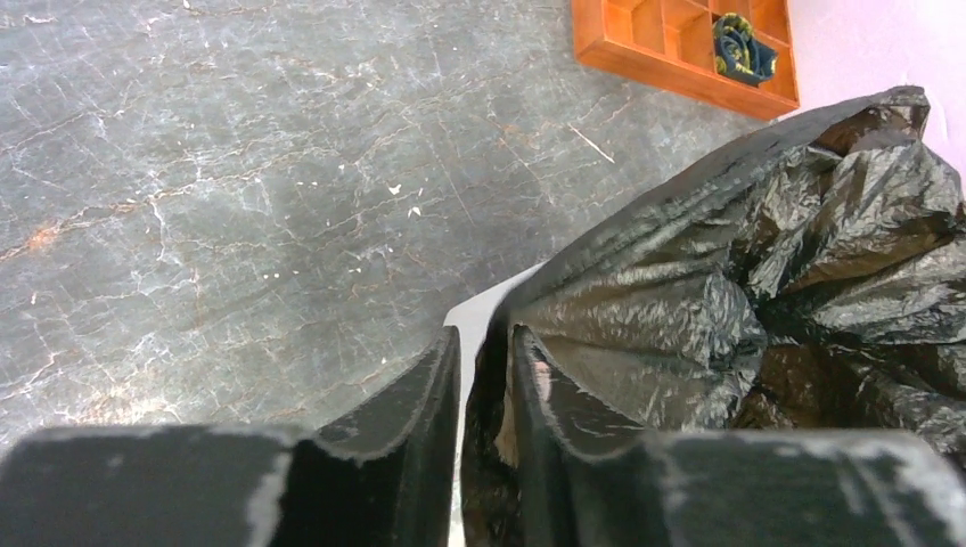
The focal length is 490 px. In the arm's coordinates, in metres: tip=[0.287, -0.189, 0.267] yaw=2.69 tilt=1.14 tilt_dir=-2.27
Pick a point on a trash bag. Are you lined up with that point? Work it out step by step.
Trash bag: at (705, 319)
Going straight down, the gripper lands at: (328, 357)
Offset right in the picture ≈ 0.057 m
Offset up in the picture ≈ 0.004 m
Picture right, in the arm's axes = (cos(yaw), sin(yaw)) = (cos(2.69), sin(2.69)) = (-0.900, 0.436)
Picture up, in the arm's axes = (-sin(yaw), cos(yaw)) = (-0.436, -0.900)
Move = offset right · picture right + offset up · picture up = 0.057 · (-0.900, 0.436) + 0.004 · (-0.436, -0.900) = (-0.053, 0.021) m
Target = tip + move = (0.287, -0.189) + (-0.053, 0.021) = (0.234, -0.168) m
Length of the move = √((-0.053)² + 0.021²) = 0.057 m
Lined up (within 0.02 m)? 0.057 ≥ 0.02, so no
